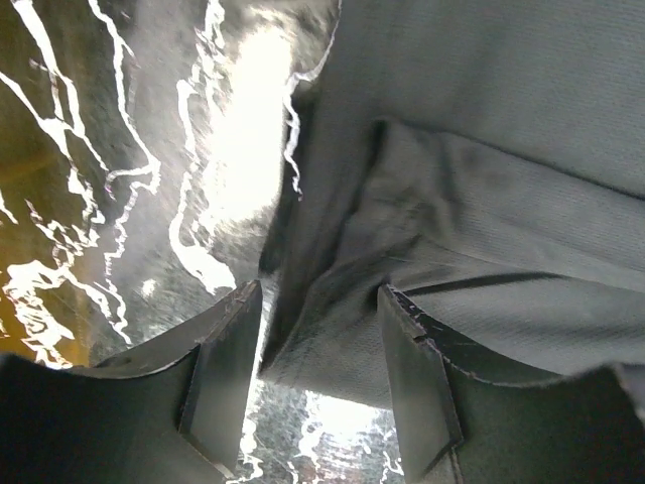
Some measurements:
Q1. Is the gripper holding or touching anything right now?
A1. Its two fingers are at a bunched-up part of the dark grey fabric, and seem to be touching or pinching it.

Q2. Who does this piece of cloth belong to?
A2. Can't tell from the photo.

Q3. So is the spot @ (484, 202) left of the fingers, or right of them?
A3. right

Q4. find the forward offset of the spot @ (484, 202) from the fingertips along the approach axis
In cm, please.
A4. 1.0 cm

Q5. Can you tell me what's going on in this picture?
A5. Two dark gripper fingers reach toward a crumpled dark grey cloth lying on a shiny, marble-patterned surface with white veins.

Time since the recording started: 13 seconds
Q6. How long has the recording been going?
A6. 13 seconds

